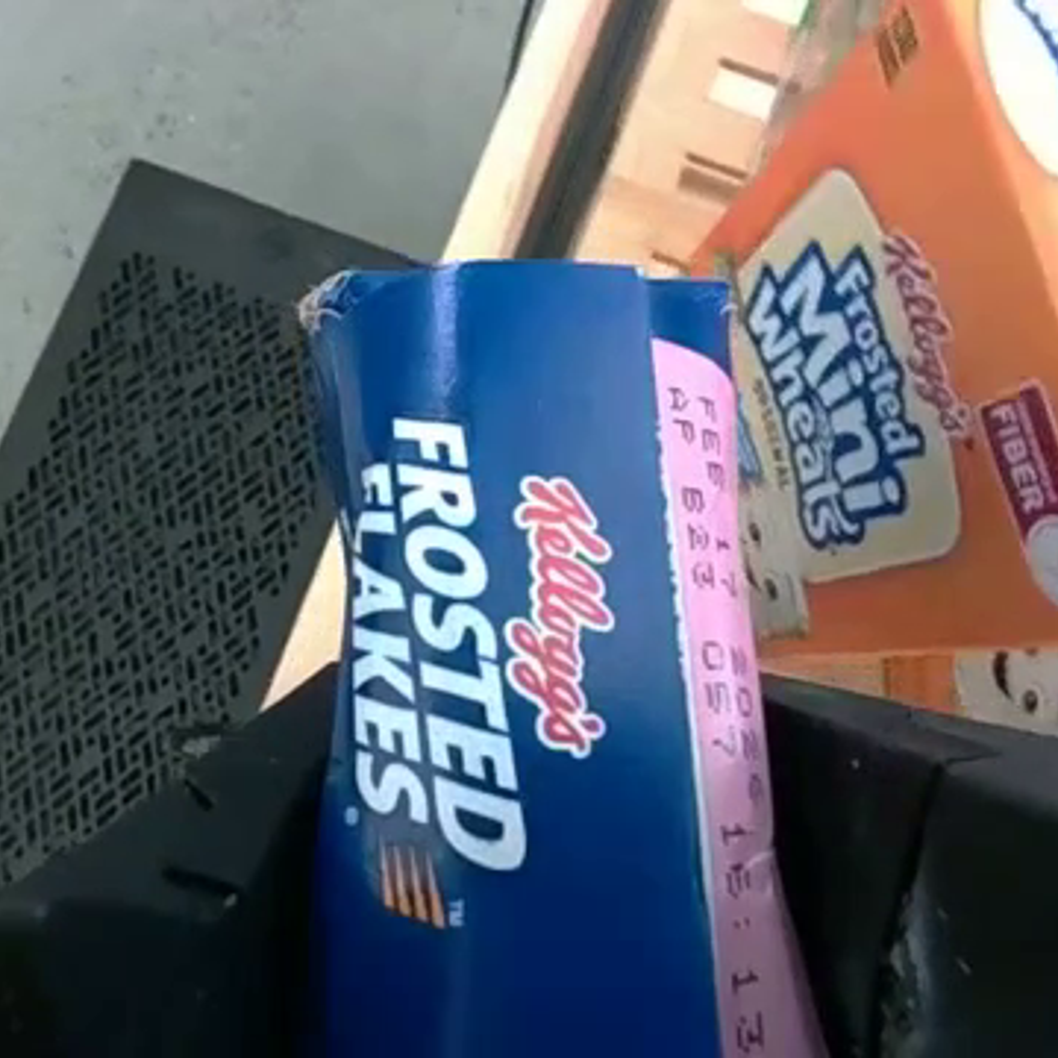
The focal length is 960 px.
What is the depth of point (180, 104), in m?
1.32
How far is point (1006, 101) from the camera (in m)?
0.09
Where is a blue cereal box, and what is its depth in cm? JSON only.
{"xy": [556, 915], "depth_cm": 6.5}
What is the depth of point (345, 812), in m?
0.07
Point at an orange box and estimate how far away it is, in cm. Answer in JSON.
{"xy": [1033, 236], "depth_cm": 8.9}
